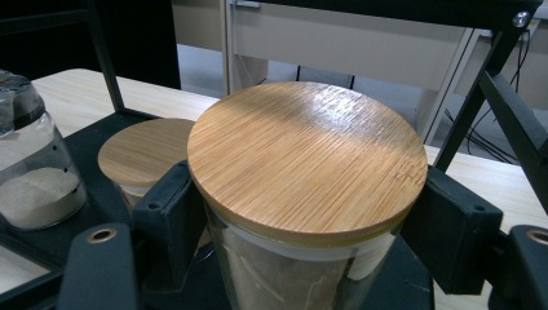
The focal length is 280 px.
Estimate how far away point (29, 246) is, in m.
0.205
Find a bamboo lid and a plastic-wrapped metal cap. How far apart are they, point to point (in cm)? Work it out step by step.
Bamboo lid: at (306, 156), depth: about 6.5 cm
Plastic-wrapped metal cap: at (21, 102), depth: about 17.8 cm
Offset across the image: about 17.3 cm
Depth offset = 17.8 - 6.5 = 11.3 cm
Total distance = sqrt(offset across the image^2 + depth offset^2) = sqrt(17.3^2 + 11.3^2) = 20.7 cm
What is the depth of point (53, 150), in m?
0.205
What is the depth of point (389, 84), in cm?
233.5
